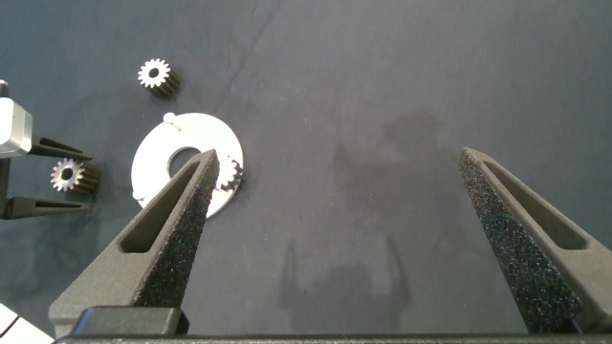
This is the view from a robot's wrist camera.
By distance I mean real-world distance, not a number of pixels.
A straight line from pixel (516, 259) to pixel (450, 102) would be 32.1cm long.
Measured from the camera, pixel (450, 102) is 37.0cm away.
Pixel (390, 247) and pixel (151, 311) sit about 29.9cm from each other.
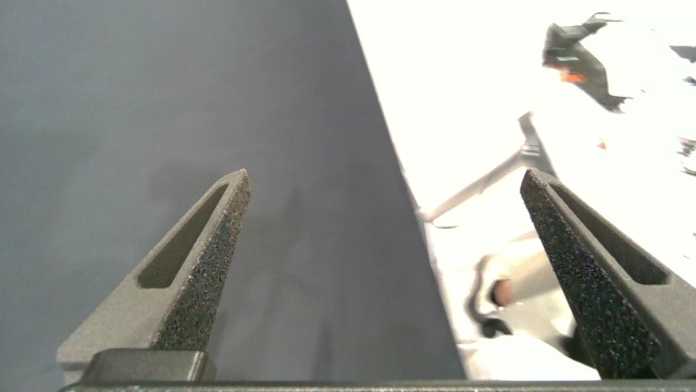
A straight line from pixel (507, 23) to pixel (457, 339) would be 65.3cm long.
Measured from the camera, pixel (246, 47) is 45.0cm away.
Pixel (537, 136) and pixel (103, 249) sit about 63.8cm from each other.
